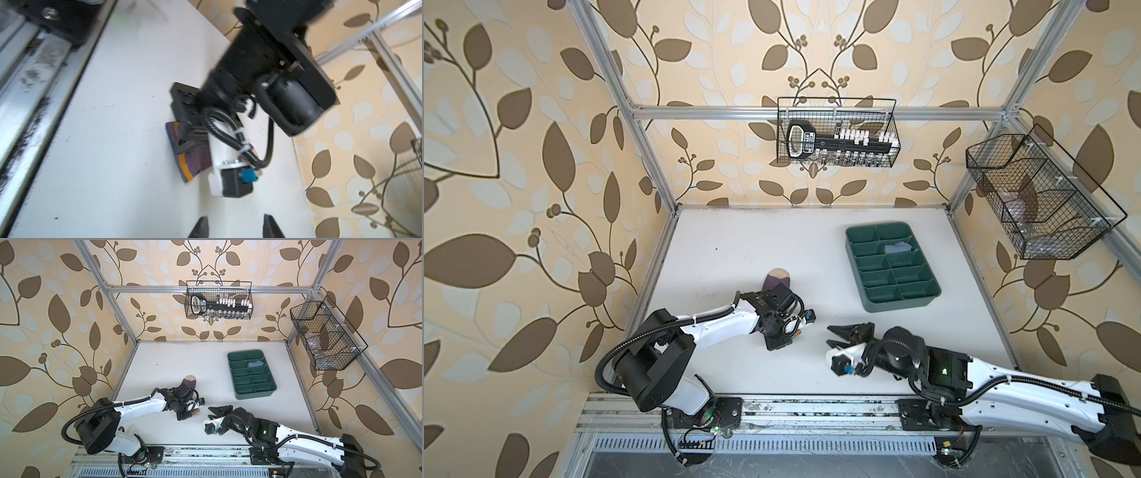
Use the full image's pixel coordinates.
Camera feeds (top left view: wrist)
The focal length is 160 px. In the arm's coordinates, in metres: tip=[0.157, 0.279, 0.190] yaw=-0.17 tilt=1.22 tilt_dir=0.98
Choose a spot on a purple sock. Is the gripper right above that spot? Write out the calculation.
Purple sock: at (196, 163)
Spot straight below the gripper: (119, 234)
Gap right in the picture ≈ 0.085 m
Gap up in the picture ≈ 0.105 m
Picture right, in the arm's axes = (cos(yaw), sin(yaw)) = (cos(-0.17), sin(-0.17)) = (0.986, -0.169)
Picture up, in the arm's axes = (-sin(yaw), cos(yaw)) = (0.169, 0.986)
Move = gap right * picture right + gap up * picture up = 0.085 * (0.986, -0.169) + 0.105 * (0.169, 0.986) = (0.102, 0.089) m
New position = tip + move = (0.157, 0.279) + (0.102, 0.089) = (0.259, 0.368) m
Distance to move = sqrt(0.102^2 + 0.089^2) = 0.135 m
Lined up (within 0.02 m)? 0.135 >= 0.02, so no
